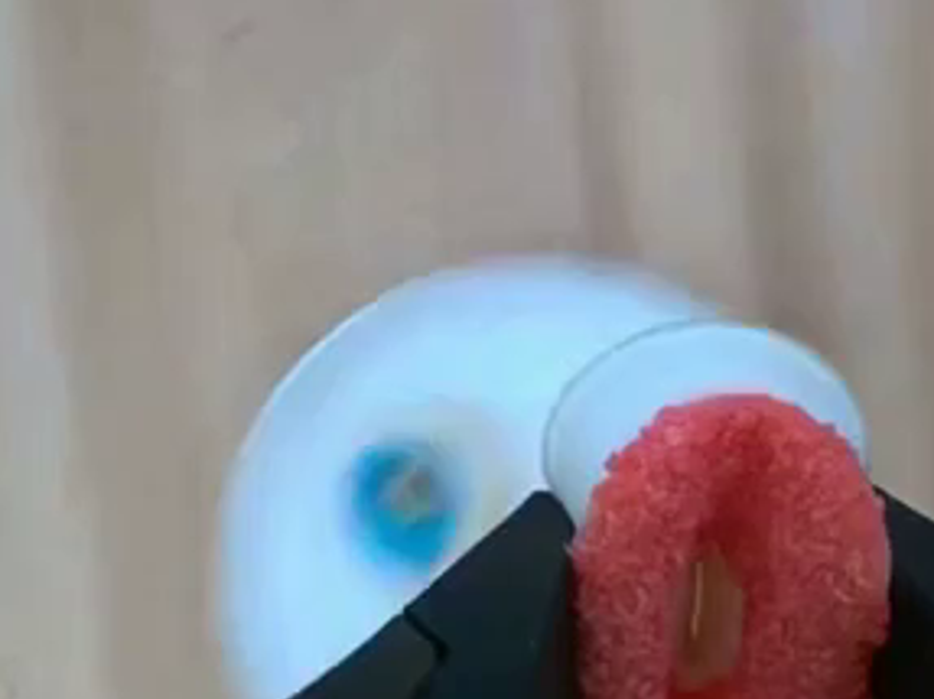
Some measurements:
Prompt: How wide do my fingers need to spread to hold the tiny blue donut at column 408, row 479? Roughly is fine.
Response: Approx. 0.03 meters.

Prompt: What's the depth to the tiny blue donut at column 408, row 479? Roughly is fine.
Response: Approx. 0.32 meters.

